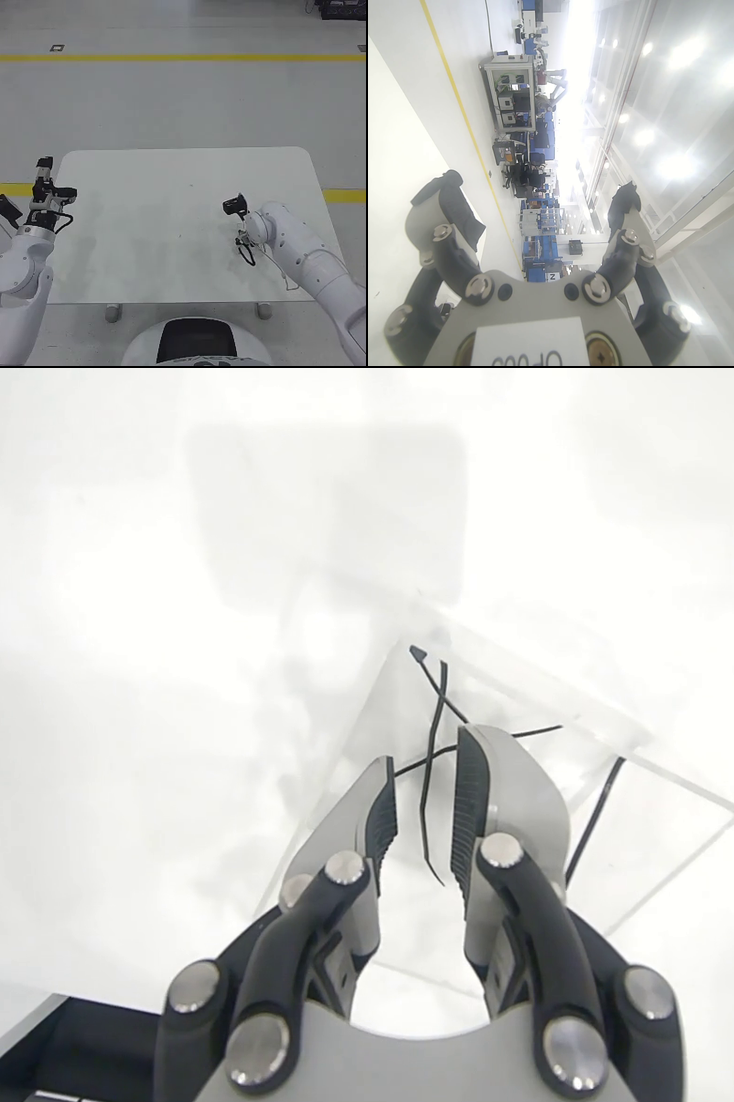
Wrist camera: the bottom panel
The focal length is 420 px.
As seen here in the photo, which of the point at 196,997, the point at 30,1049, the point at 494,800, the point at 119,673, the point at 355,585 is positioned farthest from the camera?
the point at 30,1049

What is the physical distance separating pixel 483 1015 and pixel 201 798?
17.0cm

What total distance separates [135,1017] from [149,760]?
0.61 meters

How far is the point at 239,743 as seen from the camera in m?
0.14

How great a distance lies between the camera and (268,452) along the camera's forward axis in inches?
4.20

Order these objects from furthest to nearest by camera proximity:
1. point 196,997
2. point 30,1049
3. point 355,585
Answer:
point 30,1049, point 355,585, point 196,997

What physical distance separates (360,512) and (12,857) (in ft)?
0.60

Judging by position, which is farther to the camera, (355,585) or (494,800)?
(355,585)

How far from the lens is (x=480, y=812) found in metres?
0.09

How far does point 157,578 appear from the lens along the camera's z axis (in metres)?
0.12

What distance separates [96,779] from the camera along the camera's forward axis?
0.520ft

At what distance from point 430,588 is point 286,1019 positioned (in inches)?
3.98

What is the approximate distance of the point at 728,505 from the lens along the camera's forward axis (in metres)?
0.09

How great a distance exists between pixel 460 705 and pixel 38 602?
4.81 inches

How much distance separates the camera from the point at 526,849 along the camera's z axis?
0.09 meters

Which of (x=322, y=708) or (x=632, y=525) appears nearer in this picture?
(x=632, y=525)

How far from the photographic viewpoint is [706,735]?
0.12 metres

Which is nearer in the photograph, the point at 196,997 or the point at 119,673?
the point at 196,997

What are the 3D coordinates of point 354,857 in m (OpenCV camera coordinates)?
(-0.002, 0.026, 0.088)

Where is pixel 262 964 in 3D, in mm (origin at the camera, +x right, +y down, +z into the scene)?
(-16, 38, 69)

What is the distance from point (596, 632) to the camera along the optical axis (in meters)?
0.11

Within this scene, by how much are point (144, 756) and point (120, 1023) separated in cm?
61.4

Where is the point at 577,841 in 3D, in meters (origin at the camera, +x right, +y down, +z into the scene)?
(0.078, 0.039, 0.143)
